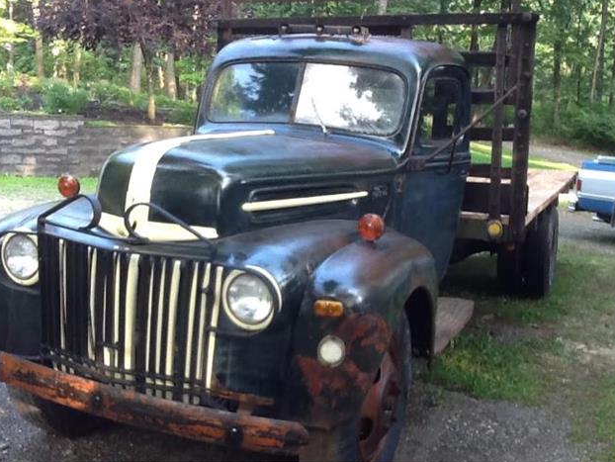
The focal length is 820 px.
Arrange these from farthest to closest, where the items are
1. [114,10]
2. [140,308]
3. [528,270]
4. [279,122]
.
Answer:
[114,10] > [528,270] > [279,122] > [140,308]

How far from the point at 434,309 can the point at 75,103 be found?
488 inches

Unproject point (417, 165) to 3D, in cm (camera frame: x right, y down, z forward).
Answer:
(64, -38, 471)

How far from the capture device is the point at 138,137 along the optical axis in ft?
47.0

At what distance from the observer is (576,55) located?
25.7m

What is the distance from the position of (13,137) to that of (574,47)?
1905 cm

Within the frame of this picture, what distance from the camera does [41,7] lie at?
15008 mm

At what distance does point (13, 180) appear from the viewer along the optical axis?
13.0 metres

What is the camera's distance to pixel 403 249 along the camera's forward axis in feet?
12.1

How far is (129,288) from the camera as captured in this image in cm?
324

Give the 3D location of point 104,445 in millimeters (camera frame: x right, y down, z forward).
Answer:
(-1007, 1063, 4045)

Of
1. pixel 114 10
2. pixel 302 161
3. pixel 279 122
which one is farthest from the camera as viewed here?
pixel 114 10

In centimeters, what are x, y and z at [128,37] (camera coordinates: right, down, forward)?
(-322, -347, 1462)

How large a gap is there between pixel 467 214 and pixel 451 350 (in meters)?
0.98

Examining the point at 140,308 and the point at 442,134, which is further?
the point at 442,134

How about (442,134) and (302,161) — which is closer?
(302,161)

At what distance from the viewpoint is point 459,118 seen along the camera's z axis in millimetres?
5370

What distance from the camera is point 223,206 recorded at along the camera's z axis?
339 centimetres

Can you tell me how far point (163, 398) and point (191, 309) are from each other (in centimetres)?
38

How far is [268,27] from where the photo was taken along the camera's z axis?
6.12m

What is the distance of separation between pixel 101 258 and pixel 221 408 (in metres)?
0.78

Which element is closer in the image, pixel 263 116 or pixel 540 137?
pixel 263 116

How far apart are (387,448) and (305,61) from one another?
234 cm
